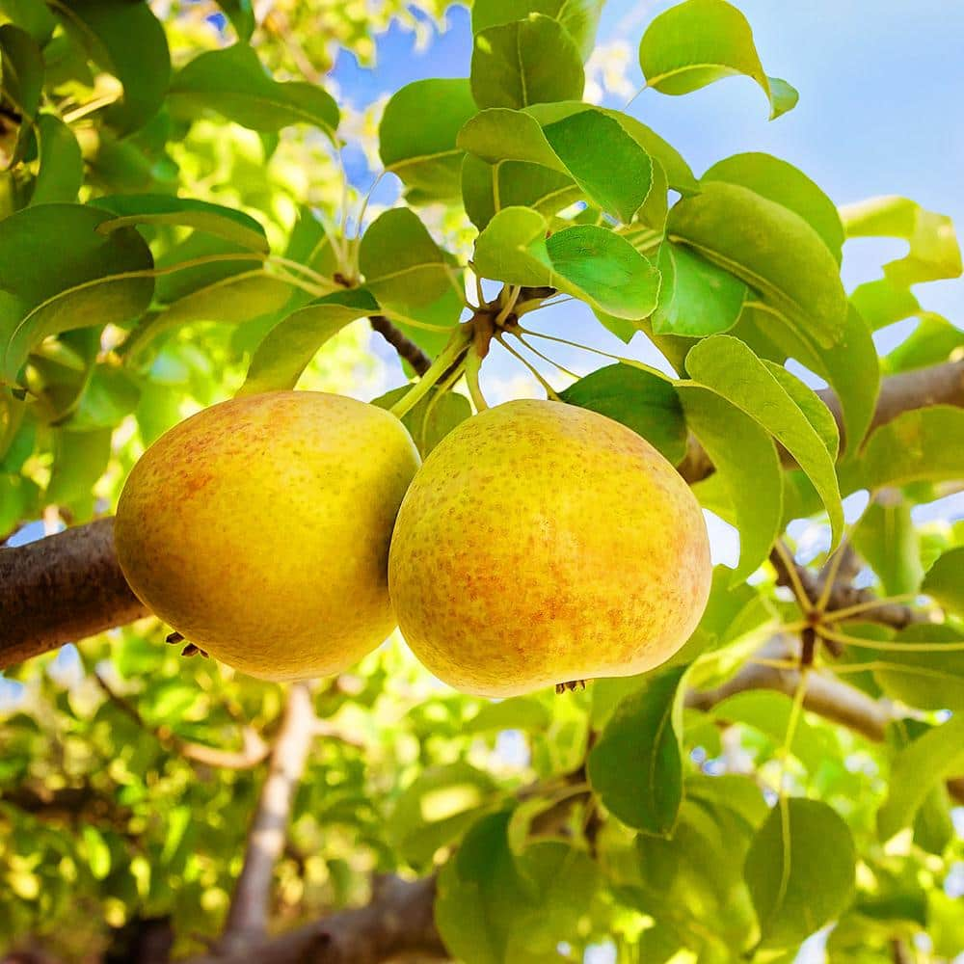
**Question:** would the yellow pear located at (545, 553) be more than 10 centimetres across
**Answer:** no

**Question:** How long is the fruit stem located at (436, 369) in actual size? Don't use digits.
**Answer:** three centimetres

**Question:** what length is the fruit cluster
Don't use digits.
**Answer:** fourteen centimetres

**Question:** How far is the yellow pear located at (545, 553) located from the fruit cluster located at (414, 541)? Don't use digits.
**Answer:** three centimetres

